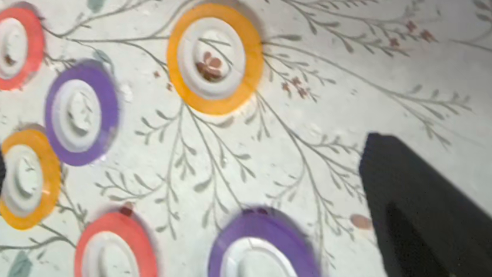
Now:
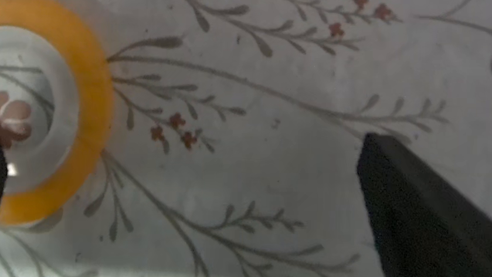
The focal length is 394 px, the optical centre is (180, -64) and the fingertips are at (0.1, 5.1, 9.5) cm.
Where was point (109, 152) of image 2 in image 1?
[259, 92]
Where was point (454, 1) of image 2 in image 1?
[477, 33]
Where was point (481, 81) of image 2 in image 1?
out of view
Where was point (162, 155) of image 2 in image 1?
[287, 98]
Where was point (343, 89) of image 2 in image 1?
[398, 78]
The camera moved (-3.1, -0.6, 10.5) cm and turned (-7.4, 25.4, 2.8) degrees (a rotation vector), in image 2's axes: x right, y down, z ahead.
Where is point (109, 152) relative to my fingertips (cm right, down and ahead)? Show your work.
Match in image 1: (259, 92)
Lens distortion: small
With the camera's turn undone = (259, 92) rotated by (7.4, -25.4, -2.8) degrees = (88, 36)
Parallax in y = 36 − 152 = -116 px
Pixels from centre = 36 − (-64) = 100 px
Depth = (focal length × move down − pixels from centre × move ahead) ÷ parallax = (394 × (-0.6) − 100 × 10.5) ÷ (-116) = (-236.4 − 1050) ÷ (-116) = -1286.4 ÷ (-116) = 11.1 cm
Right of the camera ≈ -2.0 cm
Down from the camera ≈ 5.7 cm
From the fingertips = (right, down, depth) − fingertips = (-2.0, 5.7, 11.1) − (0.1, 5.1, 9.5) = (-2.1, 0.6, 1.6) cm
If I closed now, would that point be between the fingertips? maybe
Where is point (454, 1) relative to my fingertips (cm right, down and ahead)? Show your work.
Match in image 1: (477, 33)
Lens distortion: small
With the camera's turn undone = (477, 33) rotated by (7.4, -25.4, -2.8) degrees = (260, -41)
Parallax in x = 260 − 454 = -194 px
Pixels from centre = 260 − 180 = 80 px
Depth = (focal length × move right − pixels from centre × move ahead) ÷ parallax = (394 × (-3.1) − 80 × 10.5) ÷ (-194) = (-1221.4 − 840) ÷ (-194) = -2061.4 ÷ (-194) = 10.6 cm
Right of the camera ≈ 7.4 cm
Down from the camera ≈ 1.6 cm
From the fingertips = (right, down, depth) − fingertips = (7.4, 1.6, 10.6) − (0.1, 5.1, 9.5) = (7.3, -3.5, 1.1) cm
If I closed now, would that point be between the fingertips? no
